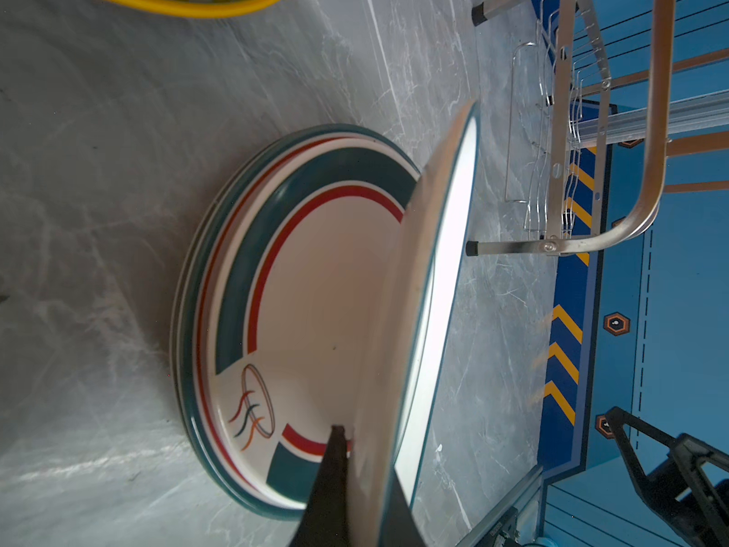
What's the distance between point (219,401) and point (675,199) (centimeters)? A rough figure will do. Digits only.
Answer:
89
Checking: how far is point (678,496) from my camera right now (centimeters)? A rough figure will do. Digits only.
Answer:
29
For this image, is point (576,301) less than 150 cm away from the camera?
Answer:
Yes.
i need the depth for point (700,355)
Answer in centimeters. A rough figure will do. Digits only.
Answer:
59
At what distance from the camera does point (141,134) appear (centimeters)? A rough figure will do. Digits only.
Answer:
12
